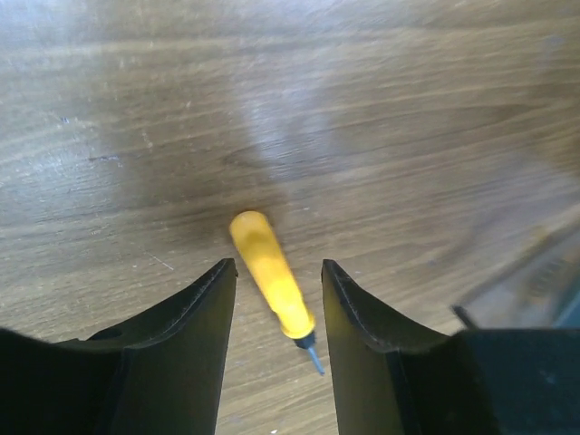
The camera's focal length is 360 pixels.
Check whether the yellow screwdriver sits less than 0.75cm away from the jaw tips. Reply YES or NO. NO
